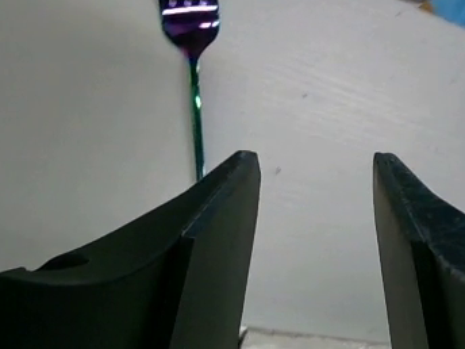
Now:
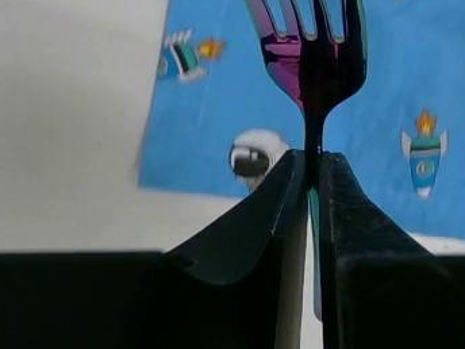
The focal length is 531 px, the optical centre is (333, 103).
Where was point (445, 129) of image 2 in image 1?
out of view
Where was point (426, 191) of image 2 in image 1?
out of view
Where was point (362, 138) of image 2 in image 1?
out of view
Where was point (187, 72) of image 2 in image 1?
out of view
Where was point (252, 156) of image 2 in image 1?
out of view
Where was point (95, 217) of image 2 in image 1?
out of view
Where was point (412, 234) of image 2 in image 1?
out of view
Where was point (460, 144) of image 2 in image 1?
out of view
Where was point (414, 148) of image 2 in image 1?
out of view
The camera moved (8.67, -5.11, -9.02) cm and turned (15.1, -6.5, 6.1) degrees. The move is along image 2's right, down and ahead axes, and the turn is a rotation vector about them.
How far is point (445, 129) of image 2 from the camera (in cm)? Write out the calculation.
In image 1: out of view, so can't triangulate
Depth ~ 31.7 cm
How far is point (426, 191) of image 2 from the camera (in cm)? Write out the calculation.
In image 1: out of view, so can't triangulate
Depth ~ 32.9 cm
